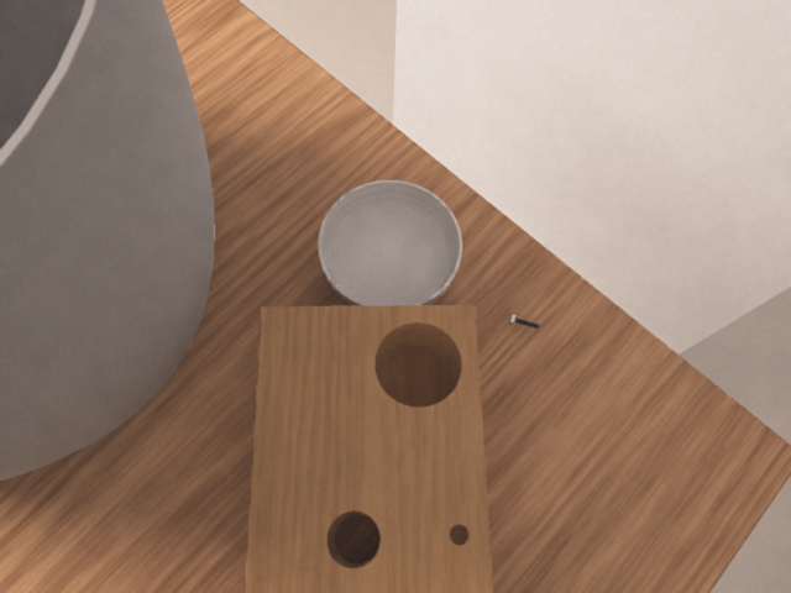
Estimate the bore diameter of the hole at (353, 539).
0.023 m.
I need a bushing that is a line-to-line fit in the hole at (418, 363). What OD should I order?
0.040 m.
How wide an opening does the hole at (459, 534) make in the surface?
0.008 m.
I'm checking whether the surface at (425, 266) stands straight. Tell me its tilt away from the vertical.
90°.
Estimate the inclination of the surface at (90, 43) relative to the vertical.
0°.
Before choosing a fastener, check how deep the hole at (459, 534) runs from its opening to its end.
0.008 m.
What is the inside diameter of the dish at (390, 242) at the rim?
0.074 m.
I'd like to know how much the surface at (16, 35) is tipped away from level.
78°.
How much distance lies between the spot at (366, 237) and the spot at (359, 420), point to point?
0.117 m.
